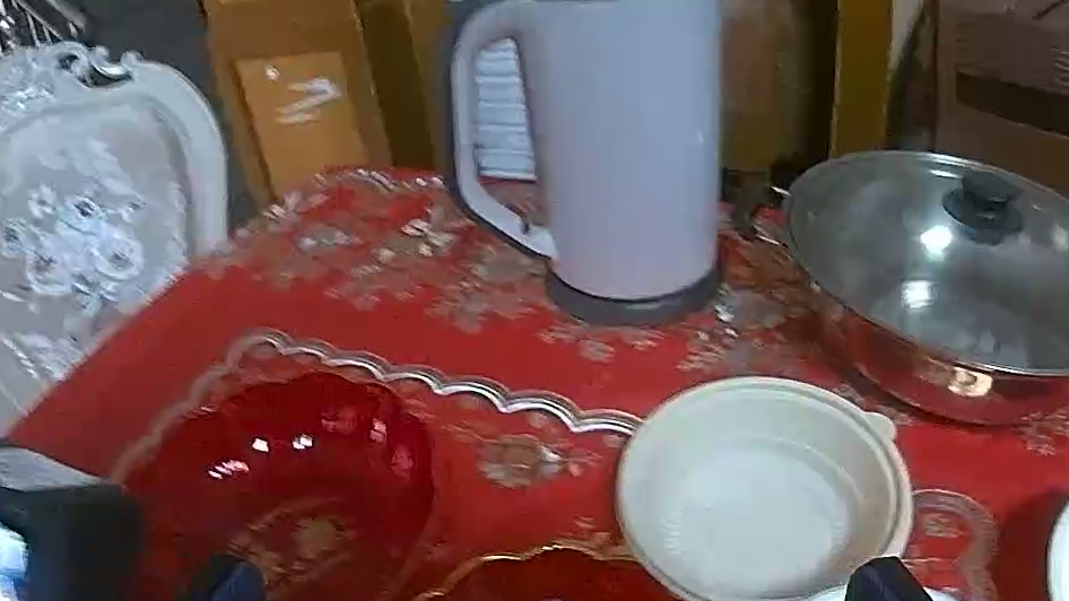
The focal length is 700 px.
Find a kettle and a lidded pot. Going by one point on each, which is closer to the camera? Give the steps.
Kettle: pixel (603, 136), depth ≈ 41.9 cm
Lidded pot: pixel (965, 271), depth ≈ 46.3 cm
Depths: 41.9 < 46.3
Answer: kettle
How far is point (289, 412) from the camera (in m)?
0.415
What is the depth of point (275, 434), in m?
0.415
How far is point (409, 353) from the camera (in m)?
0.506
